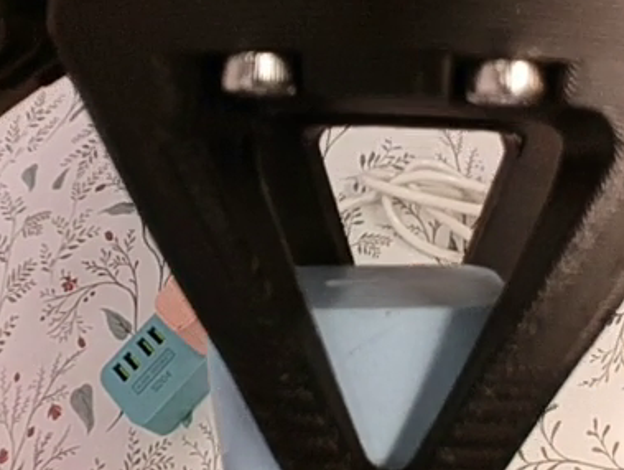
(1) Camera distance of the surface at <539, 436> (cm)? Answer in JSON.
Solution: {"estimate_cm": 28.2}
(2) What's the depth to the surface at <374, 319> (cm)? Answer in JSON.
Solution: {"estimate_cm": 6.8}
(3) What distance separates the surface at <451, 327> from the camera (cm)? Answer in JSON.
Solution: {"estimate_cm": 6.7}
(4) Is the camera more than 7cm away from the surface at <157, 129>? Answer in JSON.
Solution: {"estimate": false}
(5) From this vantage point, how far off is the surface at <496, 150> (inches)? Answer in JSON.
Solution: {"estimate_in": 15.0}
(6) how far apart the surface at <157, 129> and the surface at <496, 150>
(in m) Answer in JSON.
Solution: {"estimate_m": 0.366}
